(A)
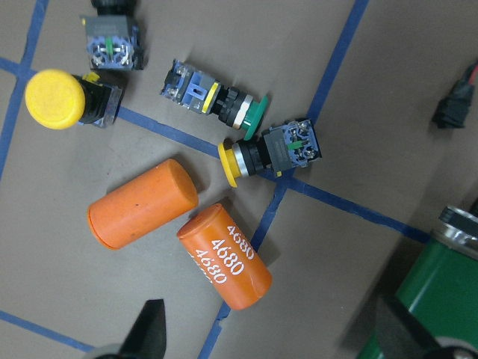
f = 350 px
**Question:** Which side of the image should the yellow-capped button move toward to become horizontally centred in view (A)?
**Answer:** right

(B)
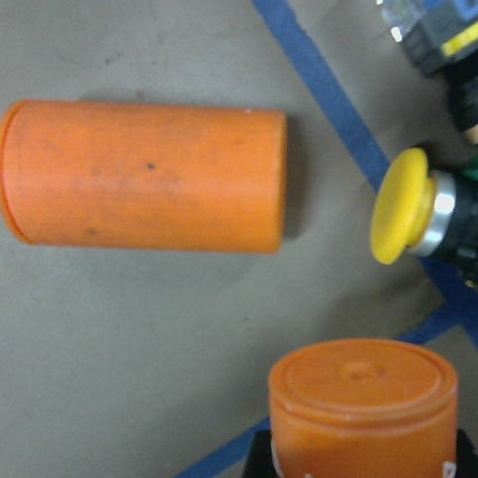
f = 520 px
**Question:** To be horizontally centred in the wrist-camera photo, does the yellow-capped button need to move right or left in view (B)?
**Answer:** left

